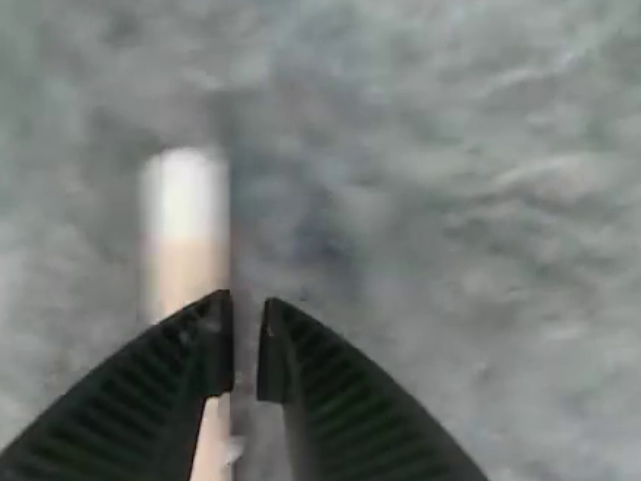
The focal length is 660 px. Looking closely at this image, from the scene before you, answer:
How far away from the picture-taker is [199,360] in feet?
0.375

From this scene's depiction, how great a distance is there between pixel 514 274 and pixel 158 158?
0.071 metres

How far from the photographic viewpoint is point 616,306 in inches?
5.12

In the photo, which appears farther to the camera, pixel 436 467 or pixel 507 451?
pixel 507 451

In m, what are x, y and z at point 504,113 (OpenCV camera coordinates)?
(0.032, -0.022, 0.117)

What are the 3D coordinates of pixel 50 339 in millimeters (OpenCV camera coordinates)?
(-56, 21, 136)

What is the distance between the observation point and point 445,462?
3.61 inches

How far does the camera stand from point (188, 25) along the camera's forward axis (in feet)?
0.370

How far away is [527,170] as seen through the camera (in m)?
0.121

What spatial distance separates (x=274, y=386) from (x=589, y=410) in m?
0.066

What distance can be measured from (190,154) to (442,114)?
0.152 ft

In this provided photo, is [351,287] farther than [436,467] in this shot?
Yes

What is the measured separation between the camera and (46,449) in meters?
0.089

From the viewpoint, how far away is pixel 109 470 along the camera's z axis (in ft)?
0.289

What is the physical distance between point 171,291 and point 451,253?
0.055m

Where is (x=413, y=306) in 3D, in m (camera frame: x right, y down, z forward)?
(0.018, 0.013, 0.131)

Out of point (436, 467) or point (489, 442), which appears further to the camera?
point (489, 442)

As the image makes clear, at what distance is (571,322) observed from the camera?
13.2 centimetres

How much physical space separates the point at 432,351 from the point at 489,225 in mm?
28

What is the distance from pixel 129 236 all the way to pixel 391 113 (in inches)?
2.17

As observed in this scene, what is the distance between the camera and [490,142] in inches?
4.69
